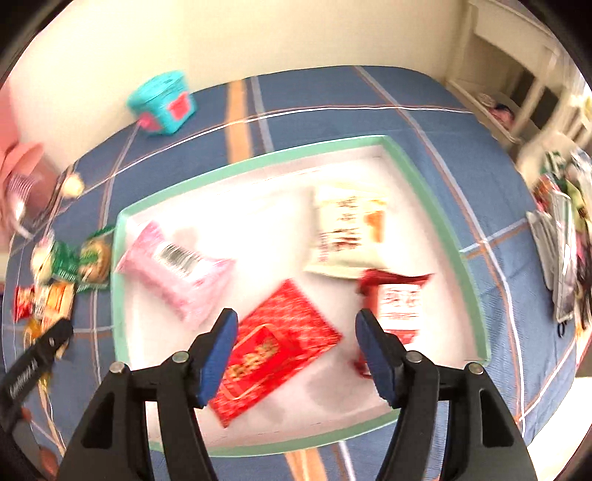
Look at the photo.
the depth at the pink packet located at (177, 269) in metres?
approx. 0.153m
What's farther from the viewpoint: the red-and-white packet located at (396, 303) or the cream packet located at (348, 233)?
the cream packet
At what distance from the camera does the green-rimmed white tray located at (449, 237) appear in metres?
approx. 0.159m
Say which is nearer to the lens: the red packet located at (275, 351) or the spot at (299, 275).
the red packet located at (275, 351)
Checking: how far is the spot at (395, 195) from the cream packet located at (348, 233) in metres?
approx. 0.080m
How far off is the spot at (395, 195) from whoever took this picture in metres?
approx. 0.206m
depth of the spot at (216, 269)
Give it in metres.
approx. 0.164m
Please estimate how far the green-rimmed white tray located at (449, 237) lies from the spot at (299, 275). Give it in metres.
approx. 0.133m
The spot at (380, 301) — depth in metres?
approx. 0.146m
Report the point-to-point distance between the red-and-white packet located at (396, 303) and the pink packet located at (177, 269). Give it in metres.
approx. 0.159m
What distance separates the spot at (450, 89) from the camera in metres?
approx. 0.334m
